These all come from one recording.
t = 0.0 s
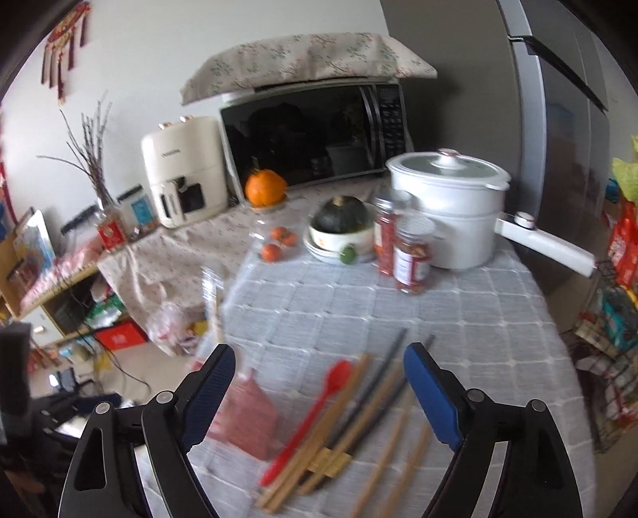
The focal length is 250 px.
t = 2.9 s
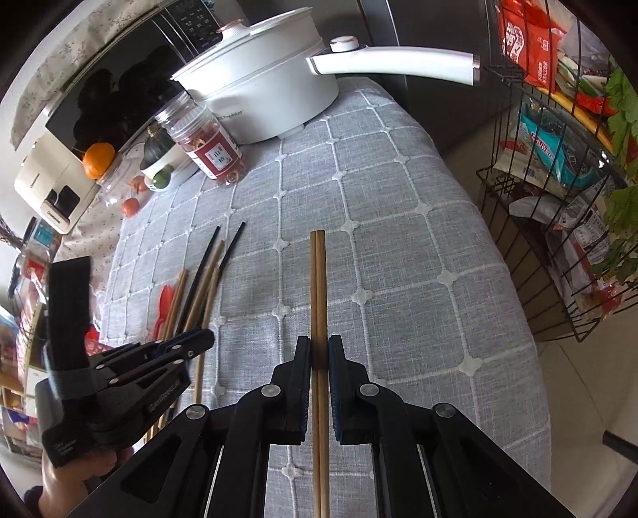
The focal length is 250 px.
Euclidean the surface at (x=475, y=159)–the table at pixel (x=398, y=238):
593 millimetres.
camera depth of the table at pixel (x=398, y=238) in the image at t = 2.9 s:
202 millimetres.
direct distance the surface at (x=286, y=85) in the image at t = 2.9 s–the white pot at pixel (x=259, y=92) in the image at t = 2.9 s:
35 millimetres.
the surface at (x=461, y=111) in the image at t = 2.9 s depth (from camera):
464 millimetres.
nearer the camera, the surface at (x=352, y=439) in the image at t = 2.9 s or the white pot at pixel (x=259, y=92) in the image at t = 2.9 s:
The surface at (x=352, y=439) in the image at t = 2.9 s.
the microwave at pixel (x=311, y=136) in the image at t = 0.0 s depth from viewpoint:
499 millimetres.
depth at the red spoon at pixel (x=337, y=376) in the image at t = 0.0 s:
288 millimetres.
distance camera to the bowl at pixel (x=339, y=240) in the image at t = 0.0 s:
426 millimetres.
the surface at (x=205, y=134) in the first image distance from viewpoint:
503 millimetres.
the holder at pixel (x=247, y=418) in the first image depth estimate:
190 millimetres.
